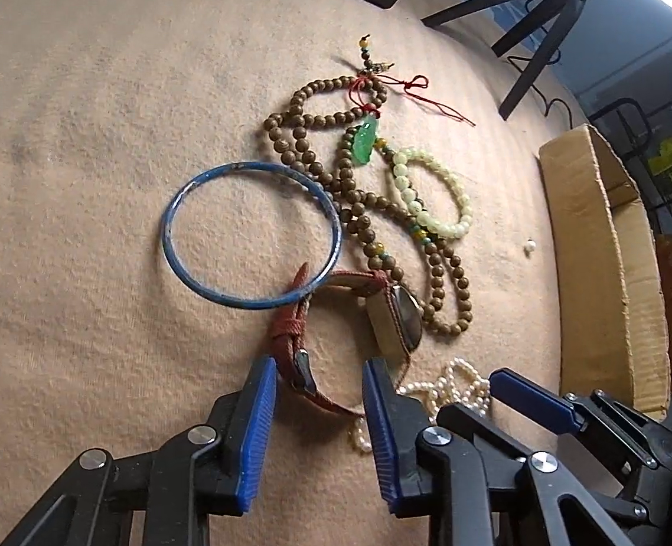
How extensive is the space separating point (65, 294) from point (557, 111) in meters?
0.546

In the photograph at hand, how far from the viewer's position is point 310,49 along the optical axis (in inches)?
7.77

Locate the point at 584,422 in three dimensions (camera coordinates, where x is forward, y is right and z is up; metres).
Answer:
(0.145, 0.130, -0.077)

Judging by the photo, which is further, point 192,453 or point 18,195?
point 18,195

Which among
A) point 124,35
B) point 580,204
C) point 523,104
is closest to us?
point 124,35

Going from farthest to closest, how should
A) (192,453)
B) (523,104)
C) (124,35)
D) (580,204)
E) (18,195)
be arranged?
(523,104), (580,204), (124,35), (18,195), (192,453)

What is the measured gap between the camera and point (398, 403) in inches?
3.65

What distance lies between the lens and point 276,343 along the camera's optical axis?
0.132 meters

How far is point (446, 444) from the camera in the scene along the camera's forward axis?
0.240ft

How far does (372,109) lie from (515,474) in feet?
0.623

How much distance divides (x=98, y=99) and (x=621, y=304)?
32.6cm

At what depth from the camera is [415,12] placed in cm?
28.6

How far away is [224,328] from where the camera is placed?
0.132m

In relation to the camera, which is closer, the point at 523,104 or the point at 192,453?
the point at 192,453

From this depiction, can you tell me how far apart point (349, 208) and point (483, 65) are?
284 mm

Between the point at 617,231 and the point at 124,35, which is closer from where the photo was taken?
the point at 124,35

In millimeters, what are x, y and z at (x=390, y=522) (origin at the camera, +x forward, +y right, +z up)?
(141, 27, -117)

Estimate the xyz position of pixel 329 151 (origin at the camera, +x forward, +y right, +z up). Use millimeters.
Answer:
(180, -3, 62)

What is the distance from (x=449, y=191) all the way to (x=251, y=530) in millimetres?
213

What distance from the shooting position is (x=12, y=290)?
9.4cm

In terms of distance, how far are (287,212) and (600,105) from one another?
242.5cm

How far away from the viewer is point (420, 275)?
18.6 cm

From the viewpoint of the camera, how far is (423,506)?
0.208 ft
